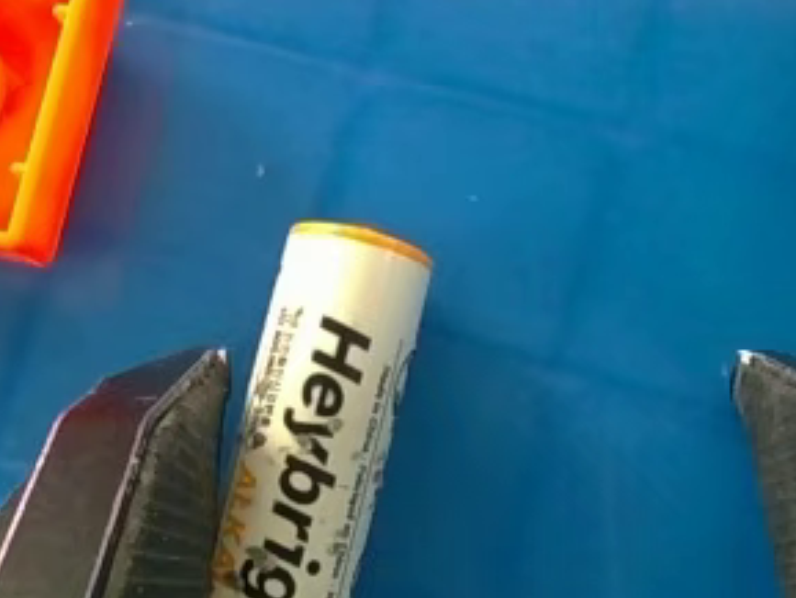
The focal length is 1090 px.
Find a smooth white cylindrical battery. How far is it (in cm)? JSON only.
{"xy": [307, 500], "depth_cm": 9.9}
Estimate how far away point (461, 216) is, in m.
0.117
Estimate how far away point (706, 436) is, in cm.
11.0
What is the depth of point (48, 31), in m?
0.116
